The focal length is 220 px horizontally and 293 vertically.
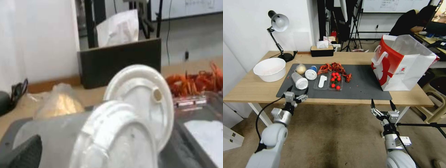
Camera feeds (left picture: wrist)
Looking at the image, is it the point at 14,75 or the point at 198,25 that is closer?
the point at 14,75

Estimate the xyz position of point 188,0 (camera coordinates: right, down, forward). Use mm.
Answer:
(897, -718, 2623)

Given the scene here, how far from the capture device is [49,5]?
61.2cm

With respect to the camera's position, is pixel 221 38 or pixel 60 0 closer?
pixel 60 0

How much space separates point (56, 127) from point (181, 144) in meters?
0.155

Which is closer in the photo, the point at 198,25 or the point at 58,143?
the point at 58,143

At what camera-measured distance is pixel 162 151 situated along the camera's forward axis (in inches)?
10.93

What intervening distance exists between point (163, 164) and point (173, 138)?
2.8cm

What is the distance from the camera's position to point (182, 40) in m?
2.918

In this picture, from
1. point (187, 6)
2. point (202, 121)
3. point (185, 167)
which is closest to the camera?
point (185, 167)

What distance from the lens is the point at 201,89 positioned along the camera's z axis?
0.388 meters

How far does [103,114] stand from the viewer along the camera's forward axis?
15.0 cm

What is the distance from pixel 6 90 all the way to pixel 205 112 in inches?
22.16

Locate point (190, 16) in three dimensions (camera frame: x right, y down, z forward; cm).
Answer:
(95.0, -59.5, 268.8)

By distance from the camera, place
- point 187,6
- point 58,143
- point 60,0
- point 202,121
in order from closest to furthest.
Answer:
1. point 58,143
2. point 202,121
3. point 60,0
4. point 187,6

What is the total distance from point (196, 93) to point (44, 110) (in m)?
0.255

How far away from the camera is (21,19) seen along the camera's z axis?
2.006 feet

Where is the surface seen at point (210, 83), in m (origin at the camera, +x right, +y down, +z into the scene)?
(0.186, 0.000, 0.412)

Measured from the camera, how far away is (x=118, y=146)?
0.145 m

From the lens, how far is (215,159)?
0.223 m

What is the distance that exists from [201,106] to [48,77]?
443mm

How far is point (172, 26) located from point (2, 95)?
2.600 metres

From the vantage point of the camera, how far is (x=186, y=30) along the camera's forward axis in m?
2.891
